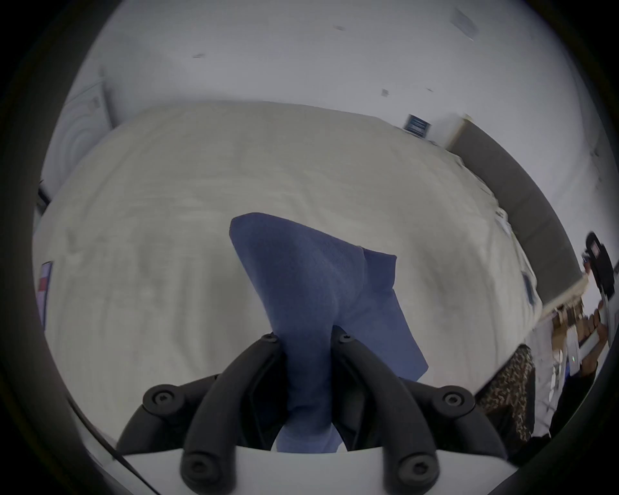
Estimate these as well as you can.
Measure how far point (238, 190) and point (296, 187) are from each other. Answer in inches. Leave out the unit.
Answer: 4.2
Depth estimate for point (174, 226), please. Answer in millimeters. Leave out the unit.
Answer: 236
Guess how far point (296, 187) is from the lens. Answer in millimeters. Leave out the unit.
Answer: 330
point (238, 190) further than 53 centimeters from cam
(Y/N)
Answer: N
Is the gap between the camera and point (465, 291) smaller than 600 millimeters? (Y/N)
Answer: Y
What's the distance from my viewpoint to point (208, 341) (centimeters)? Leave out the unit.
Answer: 17.4
